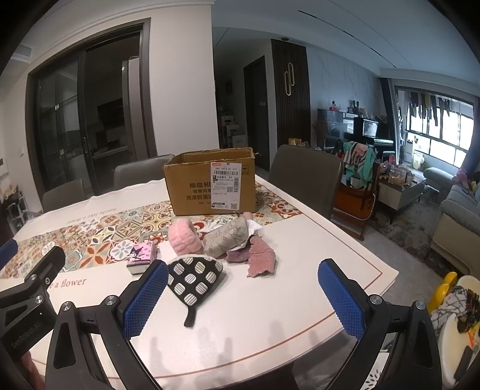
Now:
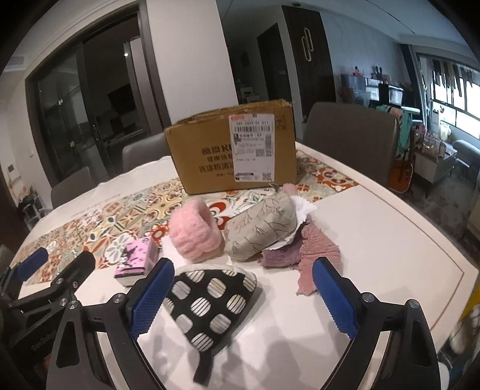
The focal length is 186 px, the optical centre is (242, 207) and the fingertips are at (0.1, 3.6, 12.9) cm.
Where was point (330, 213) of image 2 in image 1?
[275, 232]
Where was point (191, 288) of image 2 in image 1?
[185, 268]
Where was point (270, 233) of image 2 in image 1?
[231, 240]
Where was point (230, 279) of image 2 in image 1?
[208, 262]
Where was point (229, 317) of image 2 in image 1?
[207, 284]
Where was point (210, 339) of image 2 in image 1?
[195, 297]
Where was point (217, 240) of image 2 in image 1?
[199, 244]
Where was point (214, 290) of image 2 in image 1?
[198, 269]
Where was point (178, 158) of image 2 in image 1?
[171, 188]
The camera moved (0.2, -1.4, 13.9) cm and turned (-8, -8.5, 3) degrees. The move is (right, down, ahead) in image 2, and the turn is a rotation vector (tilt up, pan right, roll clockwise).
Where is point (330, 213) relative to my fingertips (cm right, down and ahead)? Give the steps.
In image 1: (275, 232)
Lens distortion: too large to triangulate
Depth by eye ≈ 25.7 cm
Right of the camera ≈ 13.1 cm
Down from the camera ≈ 1.0 cm
From the fingertips = (right, down, depth) − fingertips = (13.1, 1.0, 25.7) − (0.1, 3.6, 12.9) = (13.0, -2.6, 12.8) cm
Between the fingers? no
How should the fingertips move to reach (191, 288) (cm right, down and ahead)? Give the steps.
In image 1: (185, 268)
Lens distortion: small
With the camera's turn undone = (185, 268) rotated by (8, 8.5, -3) degrees = (218, 241)
Shift in y = 241 − 288 = -47 px
Pixels from centre = 241 − 207 = 34 px
Depth = (focal length × move down − pixels from centre × move ahead) / shift = (186 × (-1.4) − 34 × 13.9) / (-47) = (-260.4 − 472.6) / (-47) = -733 / (-47) = 15.6 cm
Right of the camera ≈ -4.8 cm
Down from the camera ≈ 7.6 cm
From the fingertips = (right, down, depth) − fingertips = (-4.8, 7.6, 15.6) − (0.1, 3.6, 12.9) = (-4.9, 4.0, 2.7) cm
Between the fingers? no
